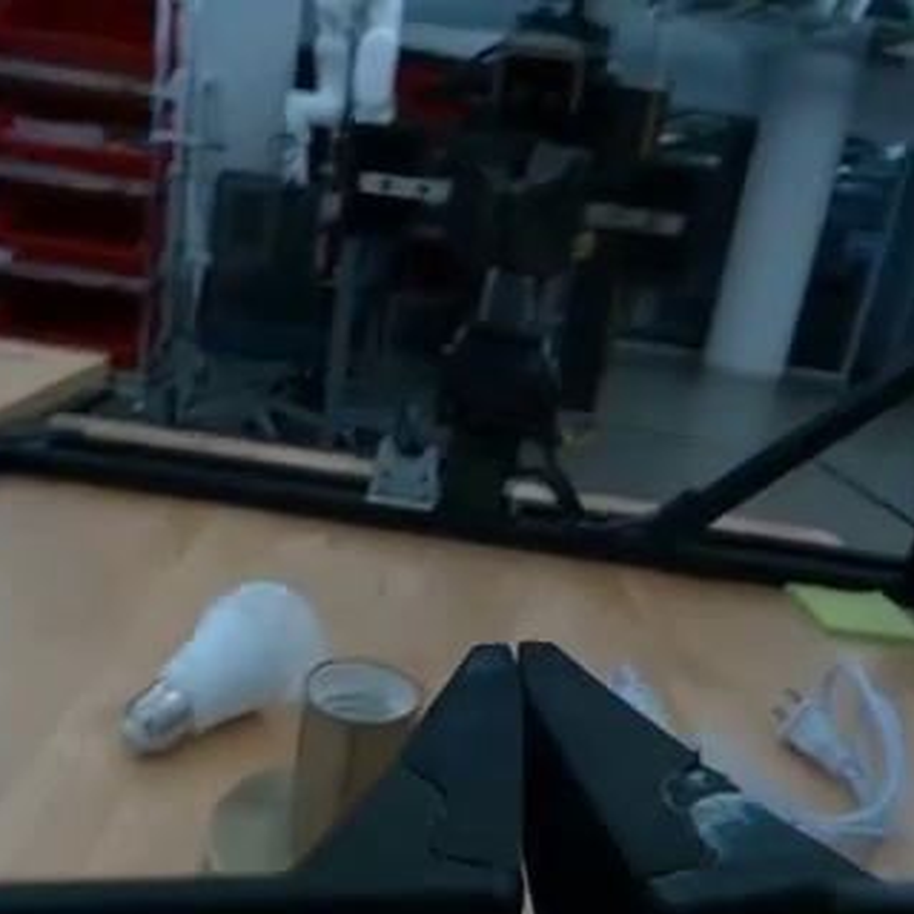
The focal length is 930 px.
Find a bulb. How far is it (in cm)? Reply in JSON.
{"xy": [236, 671], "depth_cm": 40.9}
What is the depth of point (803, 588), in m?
0.71
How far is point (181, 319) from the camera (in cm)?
358.7
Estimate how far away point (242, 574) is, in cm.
58.4
